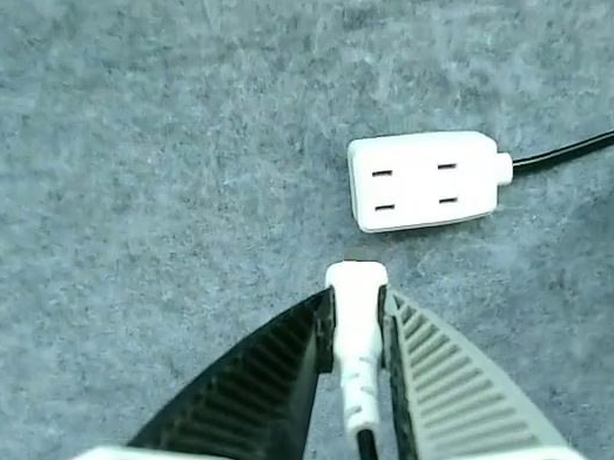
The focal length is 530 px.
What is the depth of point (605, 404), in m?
0.236
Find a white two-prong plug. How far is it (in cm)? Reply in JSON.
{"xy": [355, 304], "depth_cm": 13.6}
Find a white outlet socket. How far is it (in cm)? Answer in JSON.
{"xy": [424, 181], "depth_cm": 18.1}
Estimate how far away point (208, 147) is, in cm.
19.5
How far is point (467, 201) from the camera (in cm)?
18.5
